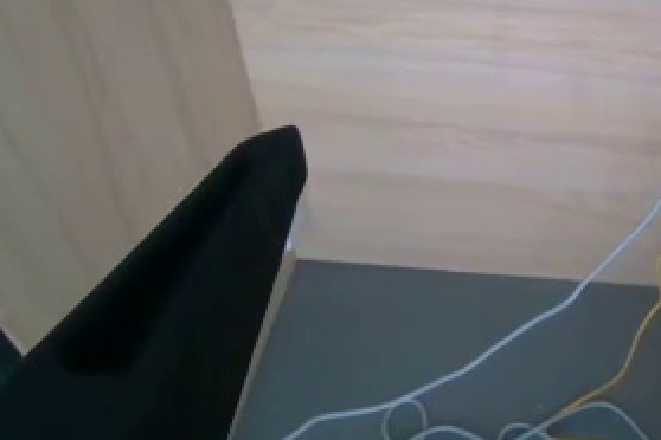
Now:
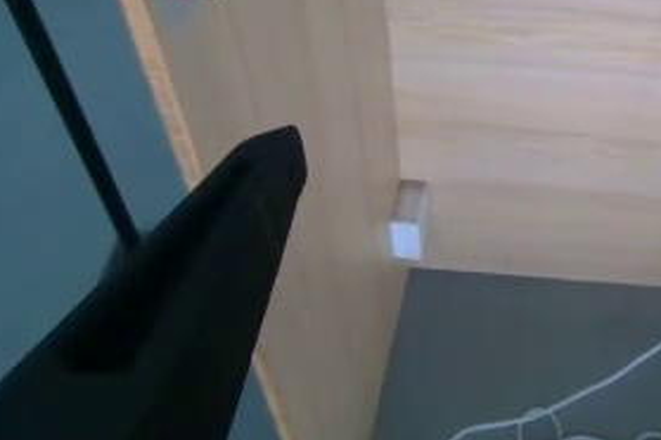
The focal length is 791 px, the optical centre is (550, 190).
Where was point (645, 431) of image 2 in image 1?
[511, 422]
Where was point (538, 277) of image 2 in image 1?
[425, 269]
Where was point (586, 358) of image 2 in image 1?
[461, 348]
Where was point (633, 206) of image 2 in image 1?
[506, 197]
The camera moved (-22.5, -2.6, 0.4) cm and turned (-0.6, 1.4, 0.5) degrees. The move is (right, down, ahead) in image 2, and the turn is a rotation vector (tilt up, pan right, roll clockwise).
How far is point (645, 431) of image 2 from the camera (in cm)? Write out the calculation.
Same point in image 1: (511, 422)
Lens distortion: small
With the camera's turn undone = (511, 422) rotated by (0.6, -1.4, -0.5) degrees = (494, 414)
Parallax in x = 494 - 645 = -151 px
Pixels from centre = 494 - 550 = -56 px
Depth = (focal length · move right - pixels from centre · move ahead) / parallax = (791 · (-22.5) - (-56) · 0.4) / (-151) = (-17797.5 - (-22.4)) / (-151) = -17775.1 / (-151) = 117.7 cm
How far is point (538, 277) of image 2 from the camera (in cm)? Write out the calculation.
Same point in image 1: (425, 269)
Lens distortion: small
With the camera's turn undone = (425, 269) rotated by (0.6, -1.4, -0.5) degrees = (406, 262)
Parallax in x = 406 - 538 = -132 px
Pixels from centre = 406 - 550 = -144 px
Depth = (focal length · move right - pixels from centre · move ahead) / parallax = (791 · (-22.5) - (-144) · 0.4) / (-132) = (-17797.5 - (-57.6)) / (-132) = -17739.9 / (-132) = 134.4 cm
